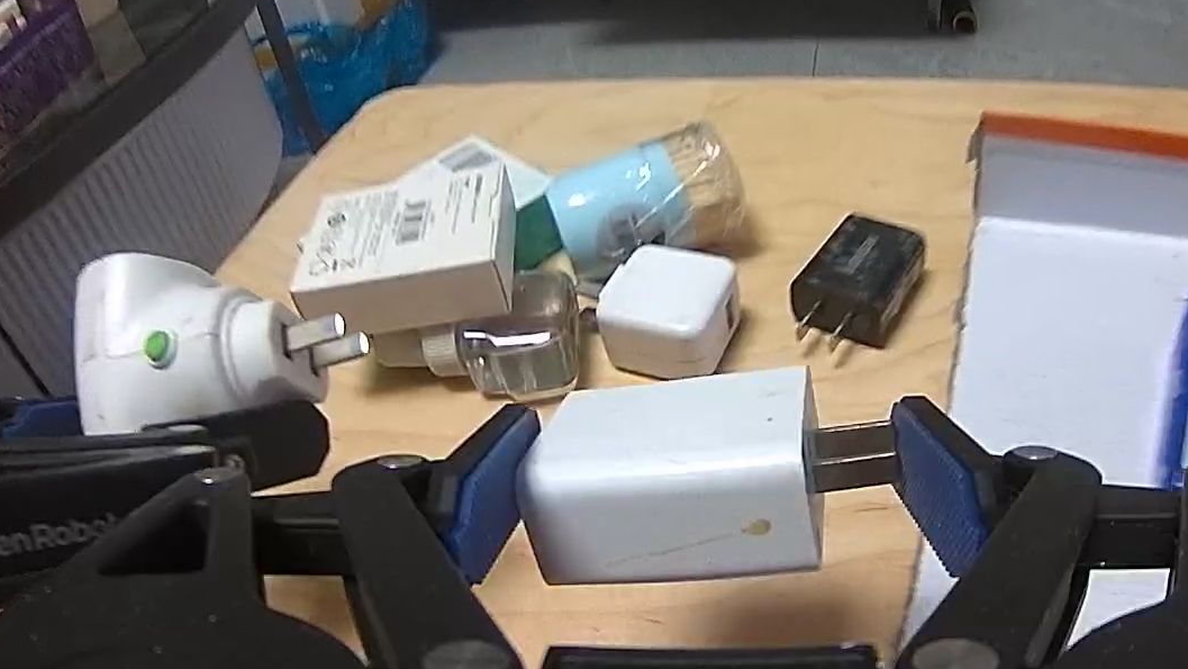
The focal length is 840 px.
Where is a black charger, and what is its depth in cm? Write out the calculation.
Position in the image: (858, 291)
Opposite edges: (810, 259), (901, 308)
Apparent size = sqrt((901 - 810)^2 + (308 - 259)^2) = 103 px
Real size ≈ 3.7 cm
Depth = focal length * real size / apparent size = 840 * 3.7 / 103 = 30.2 cm
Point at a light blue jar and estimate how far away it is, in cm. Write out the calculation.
Position in the image: (644, 196)
Opposite edges: (561, 236), (740, 176)
Apparent size = sqrt((740 - 561)^2 + (236 - 176)^2) = 189 px
Real size ≈ 7.2 cm
Depth = focal length * real size / apparent size = 840 * 7.2 / 189 = 32.0 cm
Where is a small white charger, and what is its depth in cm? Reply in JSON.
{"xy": [667, 325], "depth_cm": 27.6}
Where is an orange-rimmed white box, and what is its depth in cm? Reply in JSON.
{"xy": [1066, 331], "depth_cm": 28.3}
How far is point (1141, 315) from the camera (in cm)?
28.2
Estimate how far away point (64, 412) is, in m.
0.17
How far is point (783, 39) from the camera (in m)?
1.35
